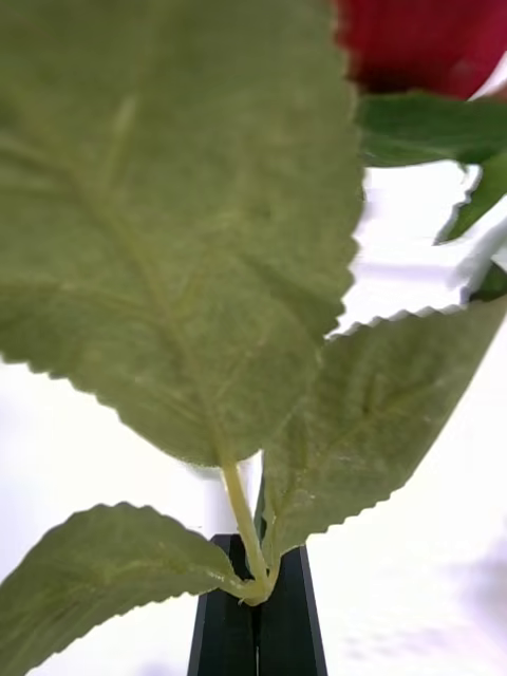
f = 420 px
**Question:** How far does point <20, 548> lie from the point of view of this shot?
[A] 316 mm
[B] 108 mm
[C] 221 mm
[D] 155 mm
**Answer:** [A]

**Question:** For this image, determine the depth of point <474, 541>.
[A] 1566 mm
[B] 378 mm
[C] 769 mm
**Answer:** [B]

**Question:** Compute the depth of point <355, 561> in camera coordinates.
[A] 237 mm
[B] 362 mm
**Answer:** [B]

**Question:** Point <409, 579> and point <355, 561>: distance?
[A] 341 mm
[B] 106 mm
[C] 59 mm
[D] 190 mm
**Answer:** [C]

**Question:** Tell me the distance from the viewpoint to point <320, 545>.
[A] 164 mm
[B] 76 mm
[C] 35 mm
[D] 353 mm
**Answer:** [D]

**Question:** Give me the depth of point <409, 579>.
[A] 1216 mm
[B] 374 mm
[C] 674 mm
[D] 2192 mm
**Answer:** [B]

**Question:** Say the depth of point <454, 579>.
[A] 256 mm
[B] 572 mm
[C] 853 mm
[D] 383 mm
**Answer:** [D]

